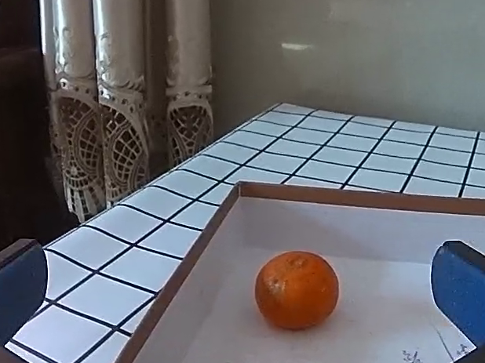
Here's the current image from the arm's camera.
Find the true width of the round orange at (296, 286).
roughly 0.042 m

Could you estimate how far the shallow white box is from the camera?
roughly 0.276 m

